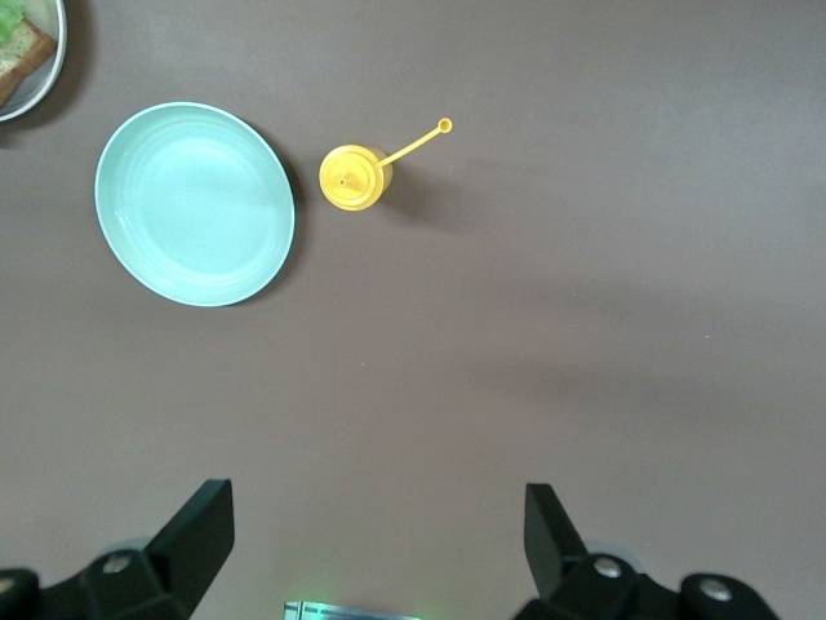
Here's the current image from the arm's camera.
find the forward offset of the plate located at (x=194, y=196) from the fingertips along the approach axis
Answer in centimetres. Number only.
36.3

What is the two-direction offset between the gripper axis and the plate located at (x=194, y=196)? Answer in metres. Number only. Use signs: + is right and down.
[-0.212, -0.136]

